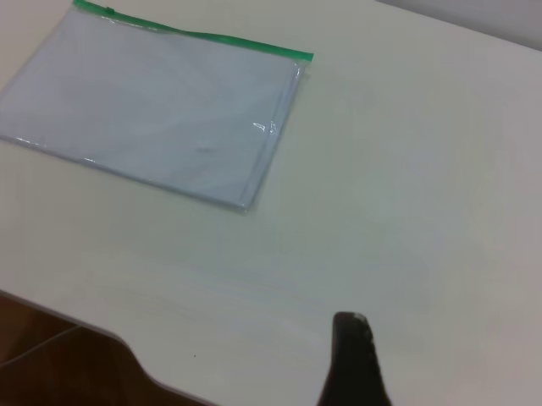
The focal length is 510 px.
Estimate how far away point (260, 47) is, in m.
0.65
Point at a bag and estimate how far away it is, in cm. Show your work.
Pixel: (160, 117)
Edge pixels: (30, 59), (281, 134)
Apparent size = sqrt((281 - 30)^2 + (134 - 59)^2) = 262 px
True size ≈ 31.0 cm
Depth = focal length * true size / apparent size = 510 * 31.0 / 262 = 60.3 cm
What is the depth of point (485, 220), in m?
0.55
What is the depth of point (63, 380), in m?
1.22
